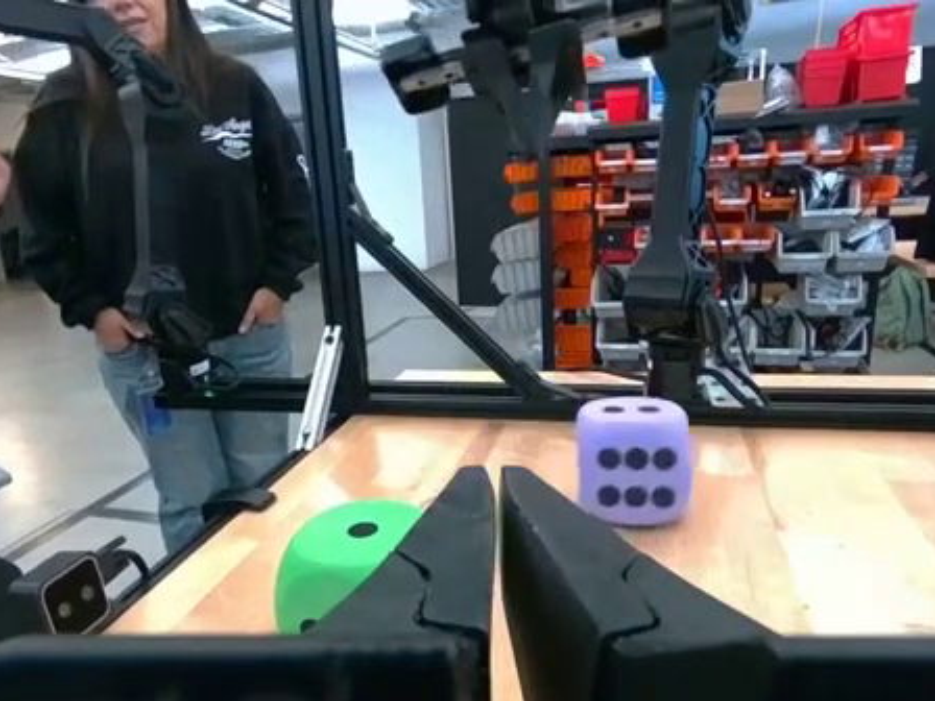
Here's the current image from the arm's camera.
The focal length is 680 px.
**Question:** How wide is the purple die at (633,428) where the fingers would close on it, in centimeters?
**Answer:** ~7.9 centimeters

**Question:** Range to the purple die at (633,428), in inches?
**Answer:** ~19.4 inches

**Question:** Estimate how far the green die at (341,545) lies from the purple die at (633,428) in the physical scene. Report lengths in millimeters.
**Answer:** ~246 millimeters

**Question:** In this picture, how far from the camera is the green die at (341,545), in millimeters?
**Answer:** ~355 millimeters

